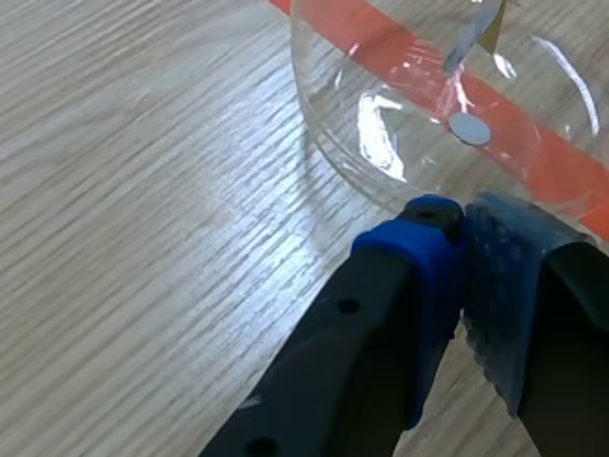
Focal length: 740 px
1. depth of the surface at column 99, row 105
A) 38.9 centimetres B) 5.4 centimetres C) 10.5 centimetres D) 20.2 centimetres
D
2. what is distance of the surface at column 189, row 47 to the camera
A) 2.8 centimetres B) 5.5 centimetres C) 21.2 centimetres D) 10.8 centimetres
C
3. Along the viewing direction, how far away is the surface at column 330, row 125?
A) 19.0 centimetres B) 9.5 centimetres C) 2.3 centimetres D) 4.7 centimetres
A
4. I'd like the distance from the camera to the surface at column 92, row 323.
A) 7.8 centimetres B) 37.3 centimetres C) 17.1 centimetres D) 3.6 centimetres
C
